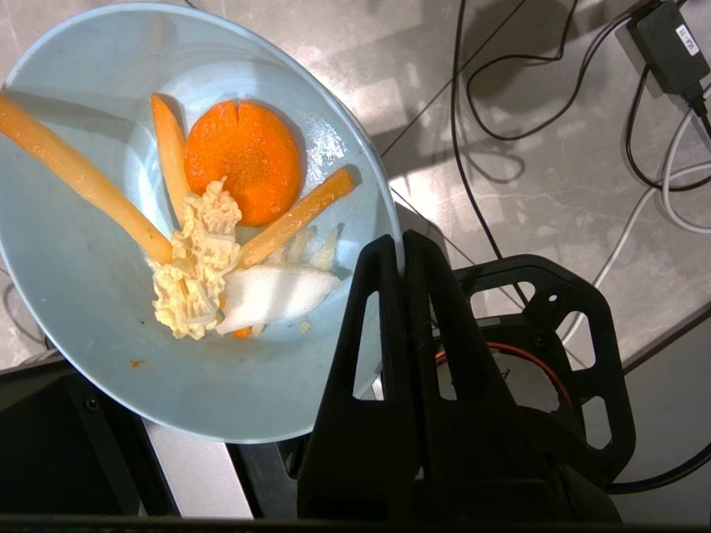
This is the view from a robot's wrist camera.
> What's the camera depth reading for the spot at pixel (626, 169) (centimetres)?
About 68.3 centimeters from the camera.
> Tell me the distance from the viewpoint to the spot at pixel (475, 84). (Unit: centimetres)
The depth is 66.2 centimeters.
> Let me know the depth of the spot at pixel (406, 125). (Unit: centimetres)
69.3 centimeters.
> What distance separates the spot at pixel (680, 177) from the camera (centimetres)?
It's roughly 67.9 centimeters from the lens.
